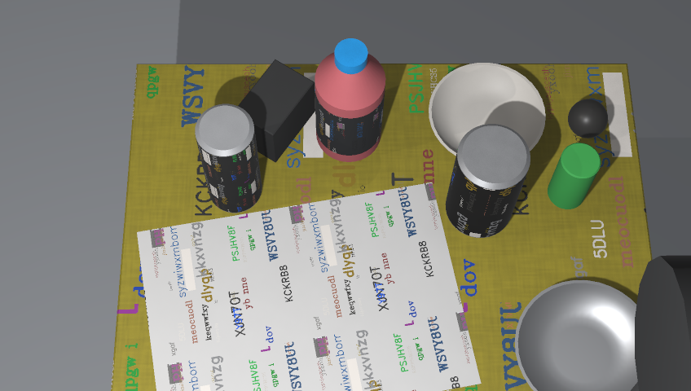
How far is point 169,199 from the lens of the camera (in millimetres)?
1123

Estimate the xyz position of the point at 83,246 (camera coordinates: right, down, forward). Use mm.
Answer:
(-439, 85, 1892)

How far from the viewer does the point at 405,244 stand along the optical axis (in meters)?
1.11

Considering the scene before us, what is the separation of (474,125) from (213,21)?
1.02 metres

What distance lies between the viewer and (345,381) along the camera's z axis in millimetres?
1049

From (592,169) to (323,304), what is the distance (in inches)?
11.20

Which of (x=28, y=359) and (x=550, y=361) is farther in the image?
(x=28, y=359)

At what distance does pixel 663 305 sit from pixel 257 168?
617mm

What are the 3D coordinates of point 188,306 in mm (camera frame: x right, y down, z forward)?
(-150, 106, 1077)

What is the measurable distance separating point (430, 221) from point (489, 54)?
99.6 centimetres

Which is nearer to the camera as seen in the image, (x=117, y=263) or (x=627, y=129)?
(x=627, y=129)

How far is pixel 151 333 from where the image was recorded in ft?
3.50

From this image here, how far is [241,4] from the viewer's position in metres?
2.09

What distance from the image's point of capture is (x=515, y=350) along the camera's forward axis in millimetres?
1037

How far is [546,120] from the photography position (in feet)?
3.82

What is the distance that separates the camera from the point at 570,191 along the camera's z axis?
42.75 inches

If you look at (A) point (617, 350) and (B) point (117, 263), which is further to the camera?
(B) point (117, 263)
